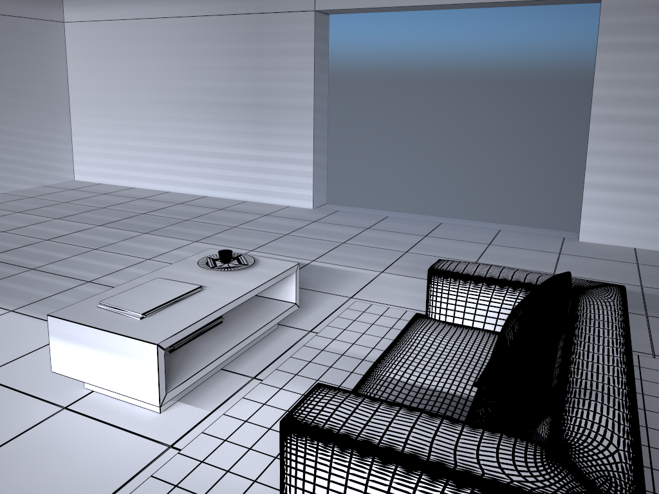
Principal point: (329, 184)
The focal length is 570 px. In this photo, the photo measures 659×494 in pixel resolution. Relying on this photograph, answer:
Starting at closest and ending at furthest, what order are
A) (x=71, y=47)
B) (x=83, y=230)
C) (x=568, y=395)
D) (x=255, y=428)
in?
(x=568, y=395), (x=255, y=428), (x=83, y=230), (x=71, y=47)

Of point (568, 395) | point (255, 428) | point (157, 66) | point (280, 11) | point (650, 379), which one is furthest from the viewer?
point (157, 66)

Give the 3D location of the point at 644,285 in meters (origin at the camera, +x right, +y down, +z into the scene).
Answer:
(2.33, 0.75, 4.19)

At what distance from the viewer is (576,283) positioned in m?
2.60

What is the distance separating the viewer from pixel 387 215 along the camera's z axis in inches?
250

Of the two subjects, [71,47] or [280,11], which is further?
[71,47]

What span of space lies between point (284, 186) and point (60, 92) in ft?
12.0

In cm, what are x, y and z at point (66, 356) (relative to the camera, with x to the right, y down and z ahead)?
(-119, 78, 256)

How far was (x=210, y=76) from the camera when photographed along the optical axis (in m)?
6.93

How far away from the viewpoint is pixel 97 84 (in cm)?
777

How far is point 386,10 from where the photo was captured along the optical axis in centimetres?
610

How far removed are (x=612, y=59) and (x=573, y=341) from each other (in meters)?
3.81

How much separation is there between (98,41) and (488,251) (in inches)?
228

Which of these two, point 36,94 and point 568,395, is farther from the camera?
point 36,94

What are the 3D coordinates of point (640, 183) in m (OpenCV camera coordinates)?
(2.78, 0.00, 5.08)

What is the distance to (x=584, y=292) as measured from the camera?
8.20 ft

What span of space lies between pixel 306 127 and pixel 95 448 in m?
4.59

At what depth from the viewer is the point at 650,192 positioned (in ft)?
16.6

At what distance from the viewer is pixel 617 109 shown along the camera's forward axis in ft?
16.6

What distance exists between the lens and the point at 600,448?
4.67 feet

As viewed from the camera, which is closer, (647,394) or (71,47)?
(647,394)

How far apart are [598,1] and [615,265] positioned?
2.43 m

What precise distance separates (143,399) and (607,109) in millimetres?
4552
